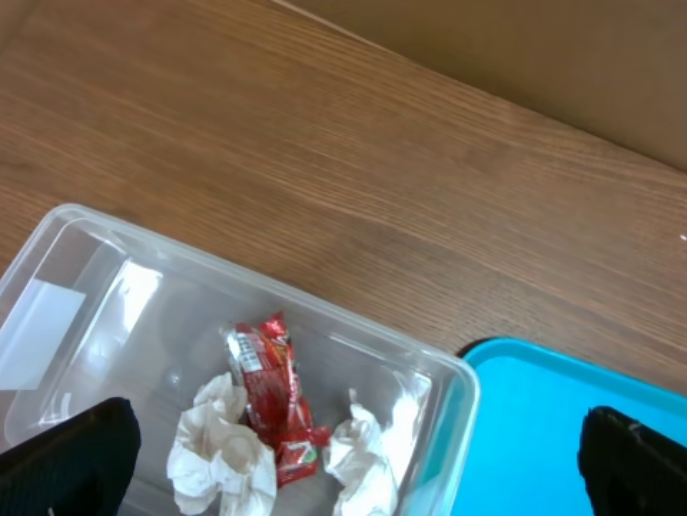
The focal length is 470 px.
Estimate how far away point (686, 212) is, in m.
0.434
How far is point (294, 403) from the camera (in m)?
0.343
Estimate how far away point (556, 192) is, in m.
0.438
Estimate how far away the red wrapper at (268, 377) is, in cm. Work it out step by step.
Physical span ~ 12.2 cm
Edge pixels: (247, 324), (309, 475)
Apparent span = sqrt((309 - 247)**2 + (475 - 324)**2) = 163 px
Distance = focal length * physical span / apparent span = 470 * 12.2 / 163 = 35.2 cm
